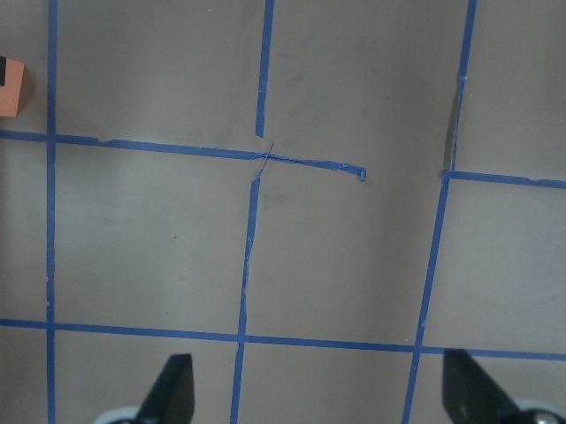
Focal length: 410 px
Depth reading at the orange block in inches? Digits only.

18.1

